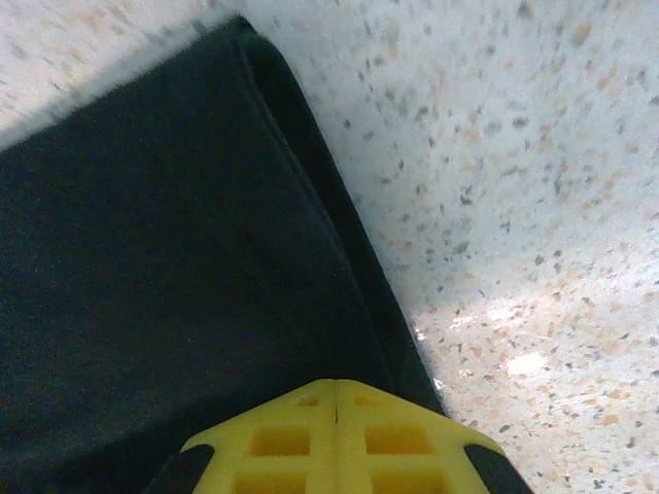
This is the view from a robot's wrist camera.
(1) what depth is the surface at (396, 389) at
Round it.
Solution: 11 centimeters
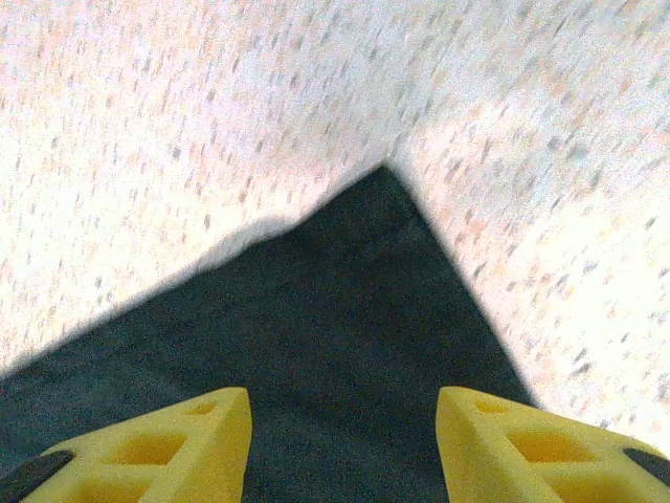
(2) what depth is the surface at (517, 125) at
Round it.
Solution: 13 centimeters
